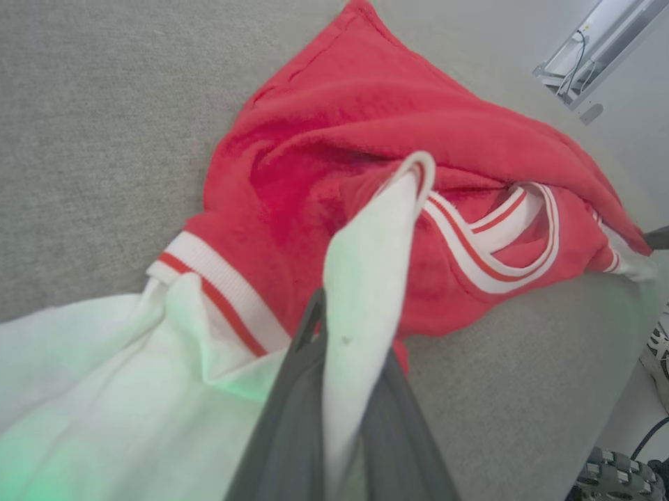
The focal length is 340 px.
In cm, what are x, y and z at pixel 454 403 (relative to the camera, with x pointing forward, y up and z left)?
(16.3, -7.4, -5.7)

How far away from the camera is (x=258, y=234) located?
138mm

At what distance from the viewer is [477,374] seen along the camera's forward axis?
0.577 ft

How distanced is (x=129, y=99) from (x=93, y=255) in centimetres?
7.9

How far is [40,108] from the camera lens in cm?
13.6

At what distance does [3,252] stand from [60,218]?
0.063ft

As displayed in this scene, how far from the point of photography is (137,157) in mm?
140

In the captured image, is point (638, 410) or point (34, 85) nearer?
point (34, 85)

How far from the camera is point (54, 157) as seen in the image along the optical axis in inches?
5.04

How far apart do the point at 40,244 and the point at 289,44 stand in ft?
0.626

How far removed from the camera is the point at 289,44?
227 mm

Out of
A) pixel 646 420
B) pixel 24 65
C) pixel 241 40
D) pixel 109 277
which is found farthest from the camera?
pixel 646 420

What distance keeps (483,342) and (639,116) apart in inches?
50.20

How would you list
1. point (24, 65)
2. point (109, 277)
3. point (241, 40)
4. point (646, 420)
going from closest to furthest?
point (109, 277) → point (24, 65) → point (241, 40) → point (646, 420)

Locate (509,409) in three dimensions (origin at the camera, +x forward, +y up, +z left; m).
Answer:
(0.175, -0.083, -0.091)

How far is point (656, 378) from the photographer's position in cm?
77.4

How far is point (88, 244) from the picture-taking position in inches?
4.65

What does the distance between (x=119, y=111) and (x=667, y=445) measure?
106.0cm

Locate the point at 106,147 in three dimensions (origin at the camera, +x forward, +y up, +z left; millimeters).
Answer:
(137, 42, 92)

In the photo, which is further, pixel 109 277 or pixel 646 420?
pixel 646 420

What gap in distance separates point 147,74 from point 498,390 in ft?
0.784

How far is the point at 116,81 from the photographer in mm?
156
